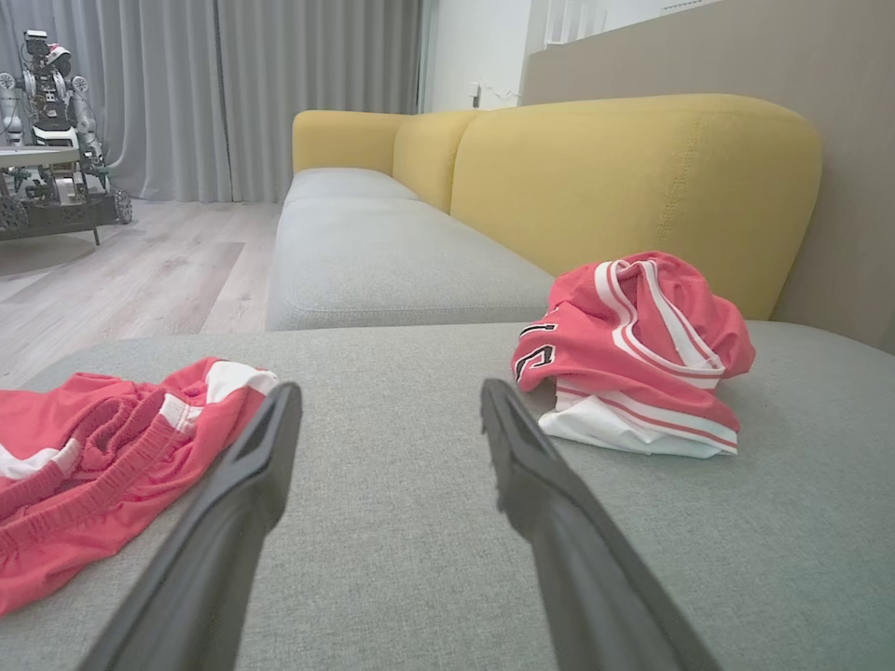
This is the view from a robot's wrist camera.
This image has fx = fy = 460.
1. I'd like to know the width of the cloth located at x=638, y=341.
roughly 17.8 centimeters
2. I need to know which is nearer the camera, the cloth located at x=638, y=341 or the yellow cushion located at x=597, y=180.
the cloth
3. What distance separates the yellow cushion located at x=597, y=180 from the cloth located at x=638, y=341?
roughly 59.9 centimeters
